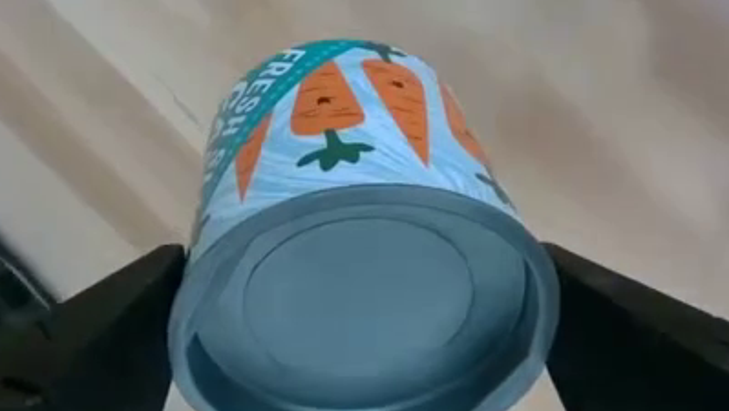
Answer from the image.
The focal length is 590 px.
**Give me the range from the camera to the point at (633, 324).
[A] 4 centimetres
[B] 8 centimetres**
[B]

**Out of the carrot label at (327, 165) and the point at (651, 134), which is closer in?
[A] the carrot label at (327, 165)
[B] the point at (651, 134)**
[A]

**Is it the case that the point at (39, 158) lies farther from the camera than the point at (247, 340)?
[A] No
[B] Yes**
[B]

**What distance is the point at (346, 229) from the camera at?
[A] 9 centimetres
[B] 24 centimetres
[C] 15 centimetres**
[A]

